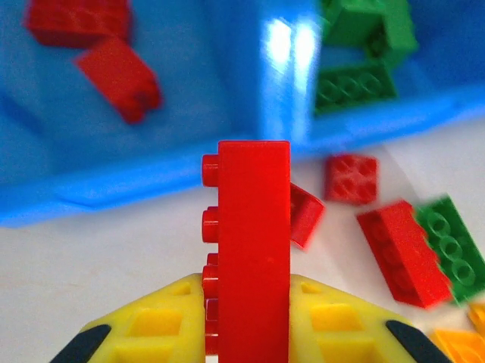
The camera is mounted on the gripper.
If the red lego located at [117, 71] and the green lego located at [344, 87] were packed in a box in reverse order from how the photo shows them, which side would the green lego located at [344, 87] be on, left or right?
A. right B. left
B.
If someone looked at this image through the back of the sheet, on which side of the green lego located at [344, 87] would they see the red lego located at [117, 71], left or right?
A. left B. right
B.
